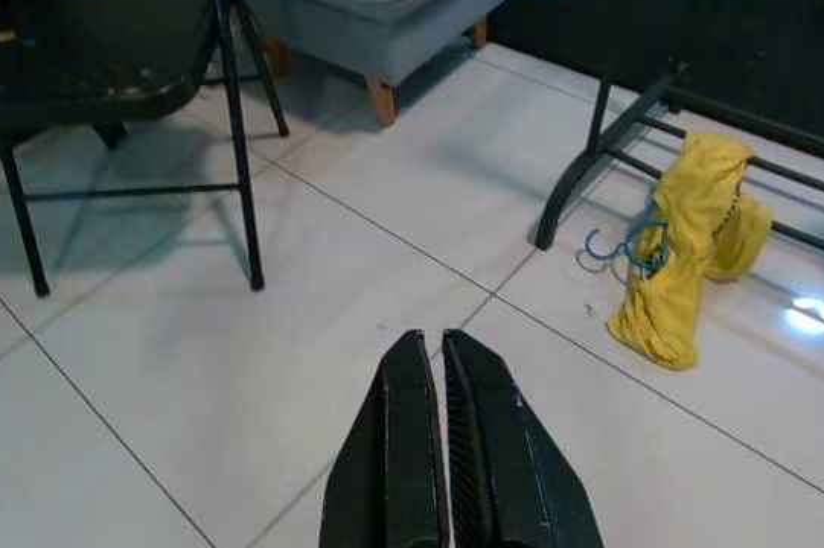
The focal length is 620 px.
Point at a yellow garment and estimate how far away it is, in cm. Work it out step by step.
Pixel: (716, 230)
Edges: (641, 352), (744, 145)
Apparent size = √((744 - 641)² + (352 - 145)²) = 231 px
Physical size ≈ 36.8 cm
Distance from the camera = focal length × physical size / apparent size = 620 × 36.8 / 231 = 98.8 cm
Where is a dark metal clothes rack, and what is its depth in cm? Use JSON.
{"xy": [648, 98], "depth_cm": 107.1}
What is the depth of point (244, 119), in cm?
134.3
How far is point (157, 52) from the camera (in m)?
0.852
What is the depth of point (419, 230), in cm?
110.3
